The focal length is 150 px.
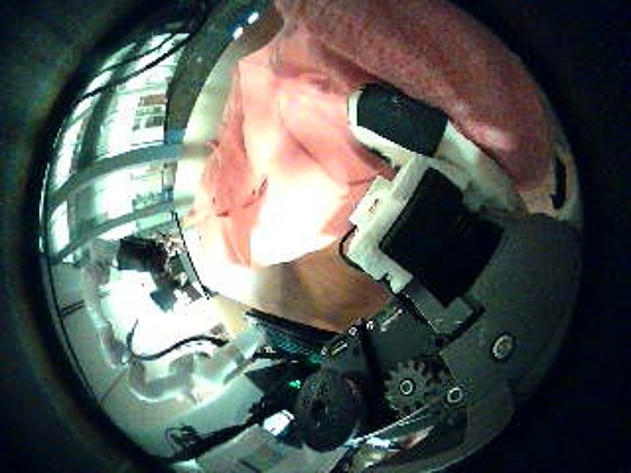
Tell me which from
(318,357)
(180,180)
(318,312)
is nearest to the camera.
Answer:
(318,312)

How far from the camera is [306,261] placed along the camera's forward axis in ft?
0.60

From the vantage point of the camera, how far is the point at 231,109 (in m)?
0.19

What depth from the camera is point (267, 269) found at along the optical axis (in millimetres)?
245

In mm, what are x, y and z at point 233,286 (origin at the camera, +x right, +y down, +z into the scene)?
(-219, 156, 386)

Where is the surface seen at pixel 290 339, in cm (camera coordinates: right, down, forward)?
(-6.0, 33.9, 40.4)

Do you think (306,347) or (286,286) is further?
(306,347)

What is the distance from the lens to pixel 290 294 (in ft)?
0.75

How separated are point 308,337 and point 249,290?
7.91 inches

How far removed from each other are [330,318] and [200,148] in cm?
47.3

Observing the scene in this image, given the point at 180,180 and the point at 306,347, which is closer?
the point at 306,347

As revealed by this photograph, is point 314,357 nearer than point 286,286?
No

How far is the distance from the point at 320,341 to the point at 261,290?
0.20m

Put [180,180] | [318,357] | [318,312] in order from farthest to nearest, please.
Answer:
[180,180] > [318,357] > [318,312]

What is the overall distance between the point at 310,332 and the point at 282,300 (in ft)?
0.63

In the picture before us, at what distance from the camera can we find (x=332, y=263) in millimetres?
162

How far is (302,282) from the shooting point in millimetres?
201

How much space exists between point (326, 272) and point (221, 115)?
0.33 metres

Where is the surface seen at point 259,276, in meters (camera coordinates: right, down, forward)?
(-0.097, 0.085, 0.271)

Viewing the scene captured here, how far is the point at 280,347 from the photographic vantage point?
0.48m

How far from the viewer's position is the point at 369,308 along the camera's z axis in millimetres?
150

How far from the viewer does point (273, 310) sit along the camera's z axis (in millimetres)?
284

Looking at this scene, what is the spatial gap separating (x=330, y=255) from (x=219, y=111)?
33.4cm
